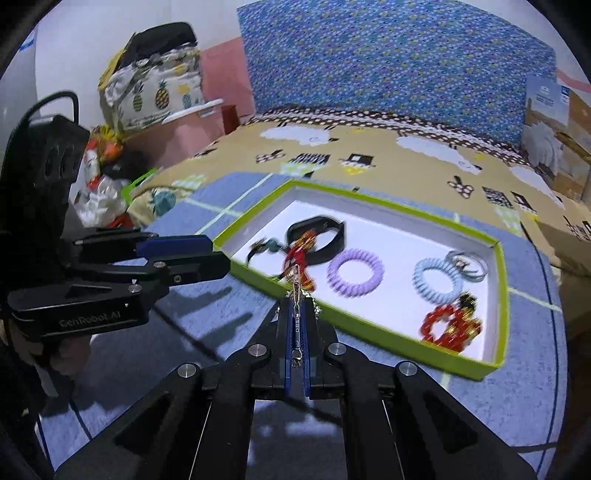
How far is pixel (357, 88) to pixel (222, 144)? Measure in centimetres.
79.7
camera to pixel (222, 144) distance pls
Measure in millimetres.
825
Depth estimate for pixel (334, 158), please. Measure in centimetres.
60.6
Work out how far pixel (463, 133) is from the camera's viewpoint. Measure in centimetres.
82.7
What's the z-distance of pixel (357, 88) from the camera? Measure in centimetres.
98.4
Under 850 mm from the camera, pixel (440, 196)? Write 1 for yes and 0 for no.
1
